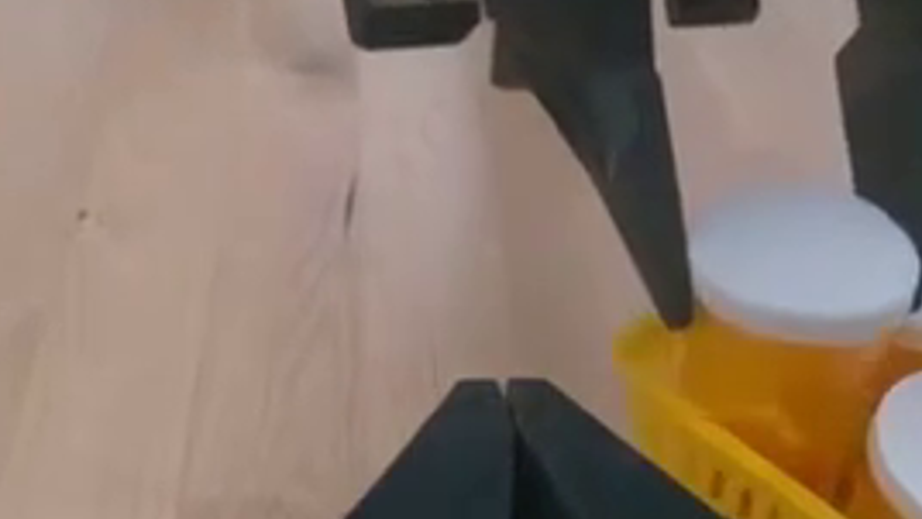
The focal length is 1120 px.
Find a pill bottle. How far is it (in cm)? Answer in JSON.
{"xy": [799, 252], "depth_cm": 23.6}
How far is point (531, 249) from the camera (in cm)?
37.1
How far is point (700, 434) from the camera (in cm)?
24.4
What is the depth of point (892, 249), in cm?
23.6
